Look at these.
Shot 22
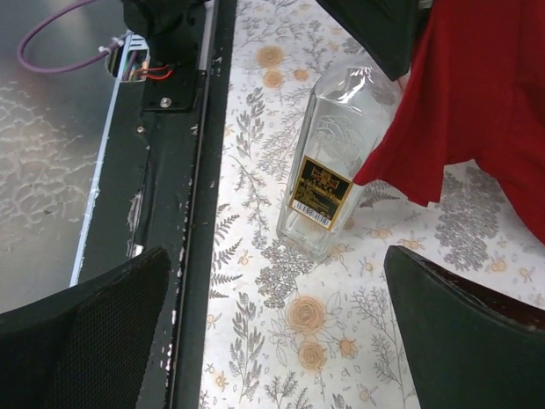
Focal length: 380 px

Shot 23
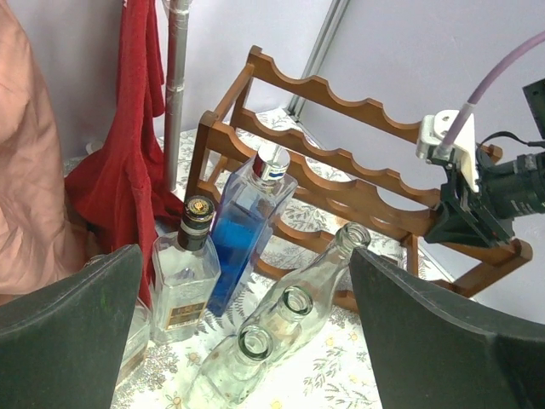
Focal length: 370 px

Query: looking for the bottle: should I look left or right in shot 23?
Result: Left
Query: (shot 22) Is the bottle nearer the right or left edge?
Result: Right
